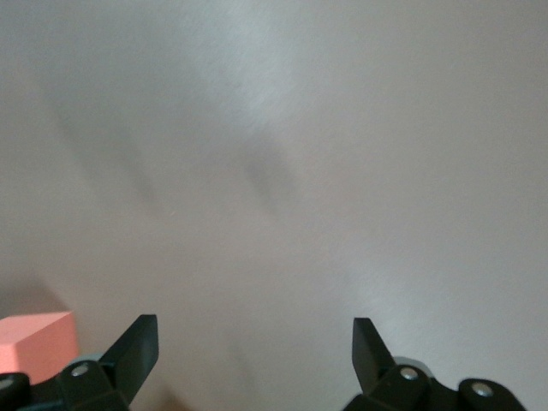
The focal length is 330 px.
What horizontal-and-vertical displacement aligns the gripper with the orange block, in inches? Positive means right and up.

(-6.6, -1.8)

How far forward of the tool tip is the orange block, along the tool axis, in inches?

3.1

